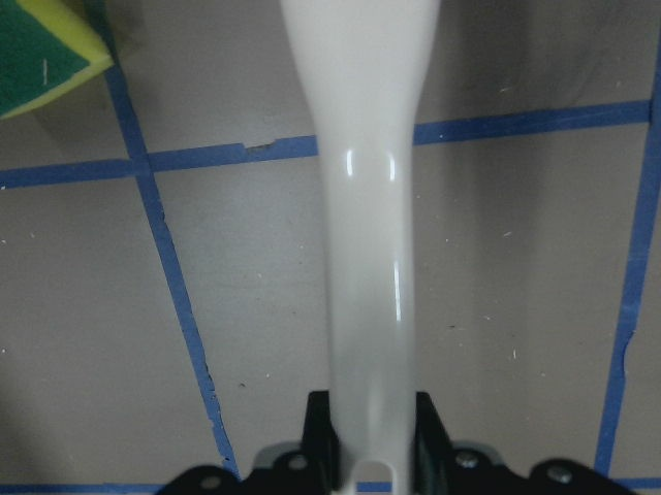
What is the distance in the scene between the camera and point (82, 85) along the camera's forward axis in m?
0.23

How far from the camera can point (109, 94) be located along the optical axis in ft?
0.75

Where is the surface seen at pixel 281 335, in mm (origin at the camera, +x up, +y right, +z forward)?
(-50, -30, 280)

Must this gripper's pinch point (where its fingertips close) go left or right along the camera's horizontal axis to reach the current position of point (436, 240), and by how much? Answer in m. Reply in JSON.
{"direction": "right", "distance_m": 0.041}

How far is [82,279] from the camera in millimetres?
275

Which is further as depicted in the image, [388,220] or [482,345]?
[482,345]

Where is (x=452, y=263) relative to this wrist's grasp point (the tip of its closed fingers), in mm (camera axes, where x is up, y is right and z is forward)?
(50, 51, 90)

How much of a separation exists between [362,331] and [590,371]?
0.22 meters

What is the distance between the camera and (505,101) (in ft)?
0.70

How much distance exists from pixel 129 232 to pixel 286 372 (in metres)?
0.12

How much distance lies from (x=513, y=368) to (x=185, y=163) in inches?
8.40

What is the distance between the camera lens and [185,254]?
0.858 feet

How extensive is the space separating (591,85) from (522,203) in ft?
0.19

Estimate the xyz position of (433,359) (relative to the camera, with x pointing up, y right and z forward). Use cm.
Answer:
(-6.4, 5.9, 27.8)

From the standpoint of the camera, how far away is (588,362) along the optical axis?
270 mm

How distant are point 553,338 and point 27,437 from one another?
1.170 feet

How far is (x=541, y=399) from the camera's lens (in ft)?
0.93

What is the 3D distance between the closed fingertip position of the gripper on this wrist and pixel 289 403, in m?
0.15

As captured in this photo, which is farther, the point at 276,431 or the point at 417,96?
the point at 276,431

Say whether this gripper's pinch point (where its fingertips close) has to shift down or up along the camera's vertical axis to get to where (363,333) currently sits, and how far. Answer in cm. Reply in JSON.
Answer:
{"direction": "up", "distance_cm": 3.7}

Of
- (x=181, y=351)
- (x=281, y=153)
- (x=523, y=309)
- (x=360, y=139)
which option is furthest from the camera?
(x=181, y=351)

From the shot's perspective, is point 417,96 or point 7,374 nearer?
point 417,96

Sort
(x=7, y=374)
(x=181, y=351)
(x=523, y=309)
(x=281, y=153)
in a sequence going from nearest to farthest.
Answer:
(x=281, y=153)
(x=523, y=309)
(x=181, y=351)
(x=7, y=374)

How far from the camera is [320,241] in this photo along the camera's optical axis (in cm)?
25.2

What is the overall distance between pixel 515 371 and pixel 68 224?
0.26 m

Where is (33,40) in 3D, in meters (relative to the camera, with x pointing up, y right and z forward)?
(0.085, -0.121, 0.193)

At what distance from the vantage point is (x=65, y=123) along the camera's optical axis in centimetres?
23.6
